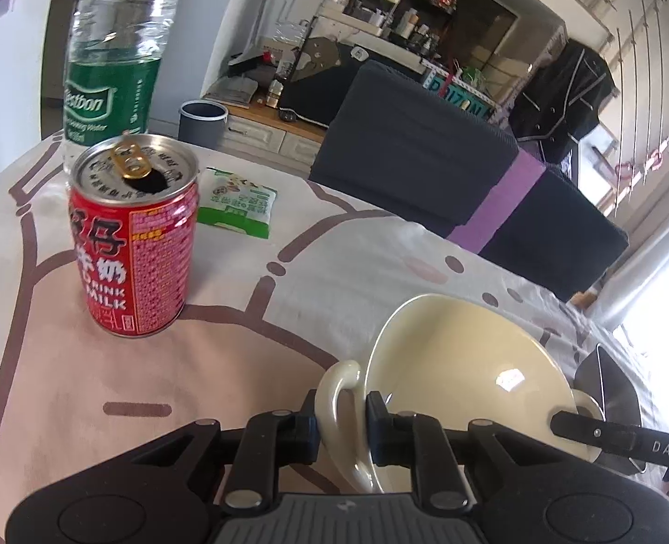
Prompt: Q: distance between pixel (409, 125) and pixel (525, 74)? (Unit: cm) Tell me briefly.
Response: In the real scene, pixel (409, 125) and pixel (525, 74) are separated by 132.5 centimeters, point to point.

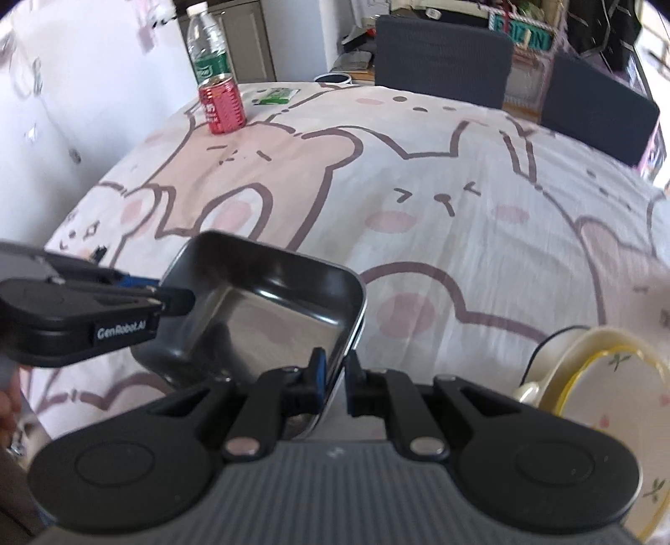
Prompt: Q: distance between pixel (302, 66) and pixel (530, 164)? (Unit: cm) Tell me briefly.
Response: In the real scene, pixel (302, 66) and pixel (530, 164) are separated by 207.5 centimeters, point to point.

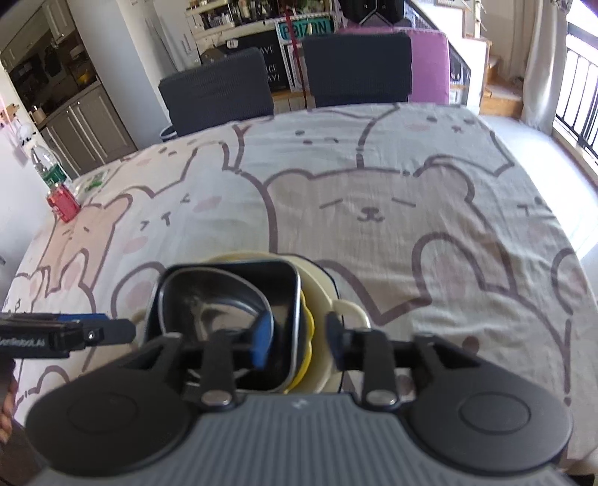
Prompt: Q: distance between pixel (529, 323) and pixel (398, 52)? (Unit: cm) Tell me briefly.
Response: In the real scene, pixel (529, 323) and pixel (398, 52) are separated by 92.9 centimeters, point to point.

